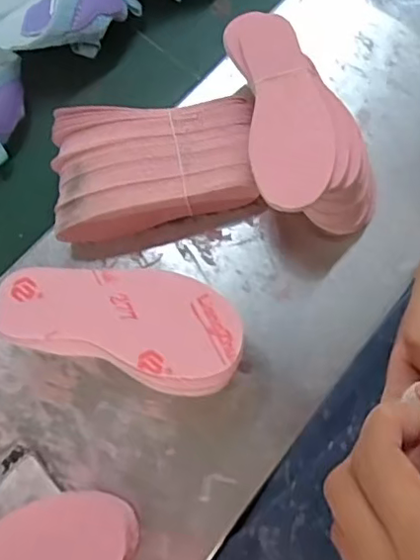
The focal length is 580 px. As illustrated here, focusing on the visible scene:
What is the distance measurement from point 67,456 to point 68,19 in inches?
12.78

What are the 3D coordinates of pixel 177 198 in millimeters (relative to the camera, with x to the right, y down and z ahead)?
(-23, -60, 420)

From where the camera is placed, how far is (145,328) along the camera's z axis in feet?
1.222

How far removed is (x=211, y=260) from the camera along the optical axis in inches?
18.10

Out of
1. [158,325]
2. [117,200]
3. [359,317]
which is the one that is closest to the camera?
[158,325]

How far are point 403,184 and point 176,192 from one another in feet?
0.623

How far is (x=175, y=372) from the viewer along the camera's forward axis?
0.368 m

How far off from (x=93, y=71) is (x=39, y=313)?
25.8cm

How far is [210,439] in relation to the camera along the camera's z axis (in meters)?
0.444

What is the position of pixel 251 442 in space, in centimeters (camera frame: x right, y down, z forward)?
(3.1, 10.7, 44.2)

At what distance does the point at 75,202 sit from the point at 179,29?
21.4 cm

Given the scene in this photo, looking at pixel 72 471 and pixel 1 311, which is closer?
pixel 1 311

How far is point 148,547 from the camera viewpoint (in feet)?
1.447

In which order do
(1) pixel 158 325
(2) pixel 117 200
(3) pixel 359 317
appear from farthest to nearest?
(3) pixel 359 317 → (2) pixel 117 200 → (1) pixel 158 325

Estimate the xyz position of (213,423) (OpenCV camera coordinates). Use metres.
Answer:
(0.005, 0.095, 0.445)

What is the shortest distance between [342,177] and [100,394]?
0.231m

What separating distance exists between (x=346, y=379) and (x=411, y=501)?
21.3 cm

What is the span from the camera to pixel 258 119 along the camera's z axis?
0.395 m

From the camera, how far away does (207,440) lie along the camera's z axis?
44.4 centimetres

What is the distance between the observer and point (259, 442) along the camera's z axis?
44.2 cm

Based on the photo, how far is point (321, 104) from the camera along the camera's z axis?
1.301ft

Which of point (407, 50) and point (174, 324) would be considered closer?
point (174, 324)

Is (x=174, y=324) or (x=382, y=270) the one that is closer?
(x=174, y=324)
